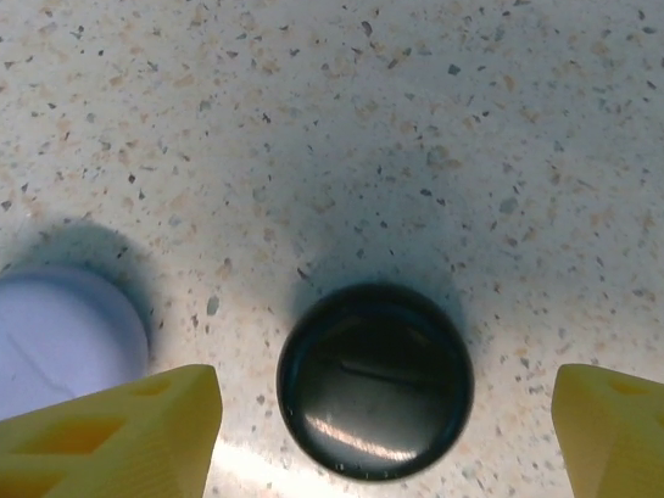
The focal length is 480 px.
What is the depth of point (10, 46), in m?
0.130
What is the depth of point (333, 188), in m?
0.129
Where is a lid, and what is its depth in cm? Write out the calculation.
Pixel: (374, 379)
Edges: (306, 452), (444, 314)
Size in pixels = √((444 − 306)² + (452 − 314)²) = 195 px
Real size ≈ 4.8 cm
Distance = focal length × real size / size in pixels = 480 × 4.8 / 195 = 11.8 cm
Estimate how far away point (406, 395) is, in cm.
11.3
